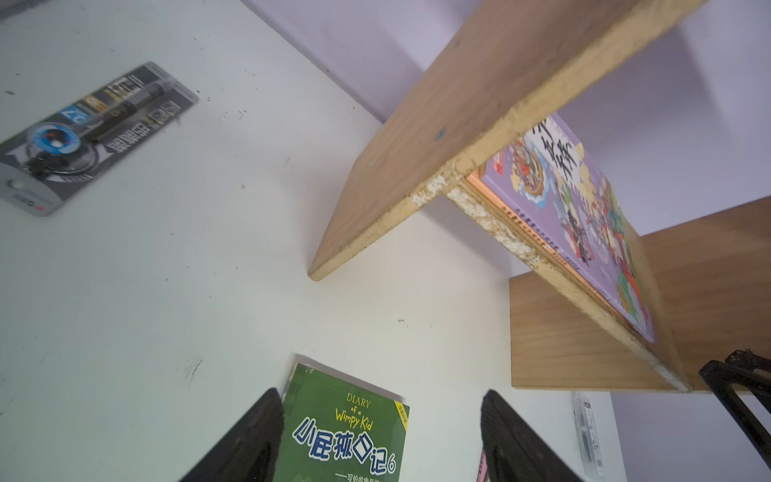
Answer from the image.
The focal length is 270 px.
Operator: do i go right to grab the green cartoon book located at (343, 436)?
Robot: no
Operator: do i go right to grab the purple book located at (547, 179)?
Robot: yes
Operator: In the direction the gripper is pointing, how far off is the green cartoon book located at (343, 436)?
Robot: 9.9 centimeters
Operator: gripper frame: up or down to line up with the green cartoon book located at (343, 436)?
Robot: down
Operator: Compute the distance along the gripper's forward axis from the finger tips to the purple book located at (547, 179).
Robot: 14.9 centimeters
